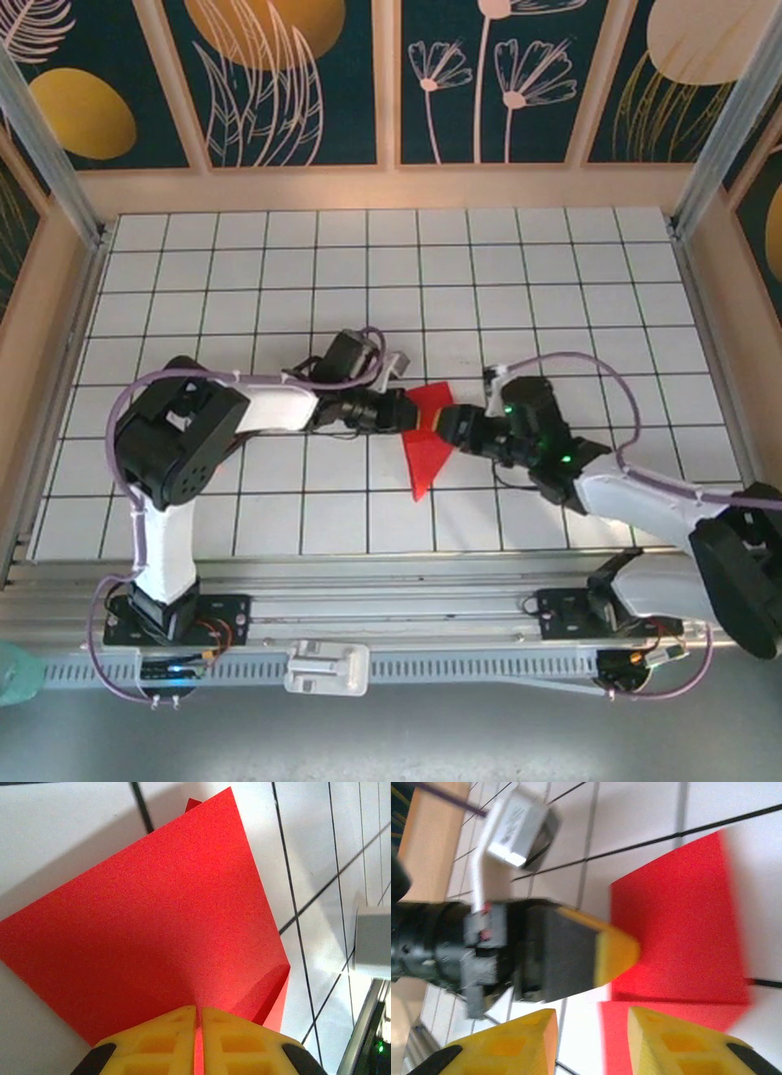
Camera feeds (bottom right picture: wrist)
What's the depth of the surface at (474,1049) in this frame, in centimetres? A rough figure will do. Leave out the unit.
6
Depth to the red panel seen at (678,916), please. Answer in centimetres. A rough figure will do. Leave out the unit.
16
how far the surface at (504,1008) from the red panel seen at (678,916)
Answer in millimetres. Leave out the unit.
250
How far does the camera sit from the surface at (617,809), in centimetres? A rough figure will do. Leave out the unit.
23
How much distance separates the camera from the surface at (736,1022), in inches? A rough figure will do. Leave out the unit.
5
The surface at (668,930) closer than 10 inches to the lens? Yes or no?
yes
